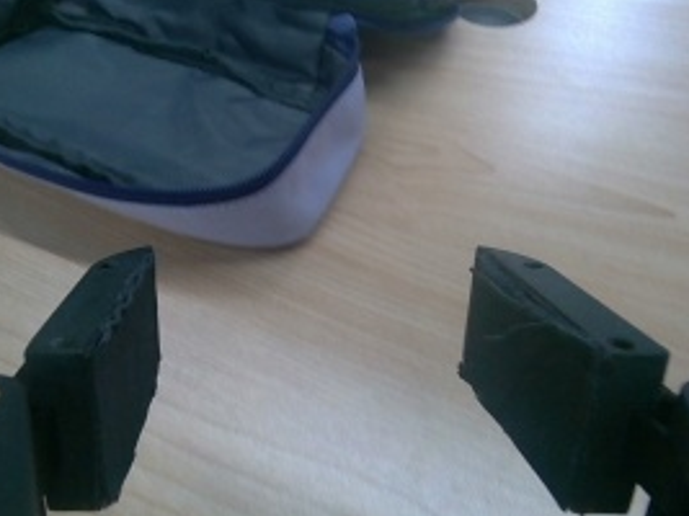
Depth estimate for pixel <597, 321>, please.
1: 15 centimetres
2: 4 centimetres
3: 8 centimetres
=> 3
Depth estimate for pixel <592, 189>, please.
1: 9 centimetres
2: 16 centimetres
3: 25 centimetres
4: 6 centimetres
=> 3
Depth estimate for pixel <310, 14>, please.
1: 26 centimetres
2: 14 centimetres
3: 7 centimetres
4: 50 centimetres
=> 1
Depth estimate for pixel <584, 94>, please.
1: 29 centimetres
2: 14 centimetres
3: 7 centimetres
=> 1
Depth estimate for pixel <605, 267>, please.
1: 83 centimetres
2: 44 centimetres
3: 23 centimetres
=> 3
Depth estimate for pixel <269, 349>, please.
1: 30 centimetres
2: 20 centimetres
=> 2
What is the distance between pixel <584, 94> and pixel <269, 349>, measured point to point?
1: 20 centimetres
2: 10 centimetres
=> 1
